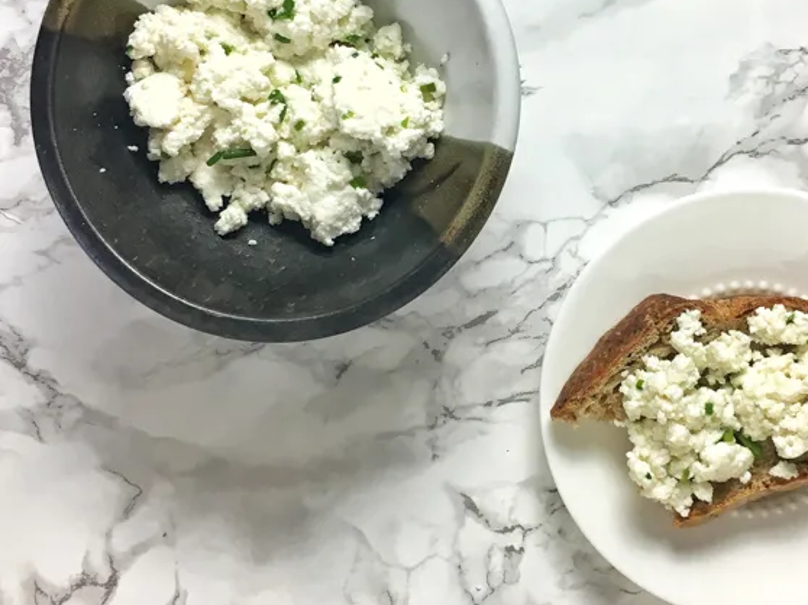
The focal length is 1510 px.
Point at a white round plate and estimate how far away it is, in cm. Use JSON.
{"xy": [789, 524], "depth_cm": 57.3}
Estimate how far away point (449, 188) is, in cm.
52.9
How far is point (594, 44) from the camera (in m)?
0.586
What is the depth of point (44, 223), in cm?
59.0
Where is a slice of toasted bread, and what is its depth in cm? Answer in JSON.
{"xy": [733, 316], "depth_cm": 55.3}
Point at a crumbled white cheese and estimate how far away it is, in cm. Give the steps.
Pixel: (280, 94)
Opposite edges: (135, 25), (430, 155)
Size in the image = √((430 - 135)² + (155 - 25)²) = 322 px
True size ≈ 11.3 cm
Distance from the camera = focal length · true size / size in the image = 1510 · 11.3 / 322 = 53.0 cm
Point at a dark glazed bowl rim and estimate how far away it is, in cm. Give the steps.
Pixel: (478, 190)
Opposite edges: (35, 142), (517, 64)
Size in the image = √((517 - 35)² + (142 - 64)²) = 488 px
True size ≈ 16.5 cm
Distance from the camera = focal length · true size / size in the image = 1510 · 16.5 / 488 = 51.1 cm
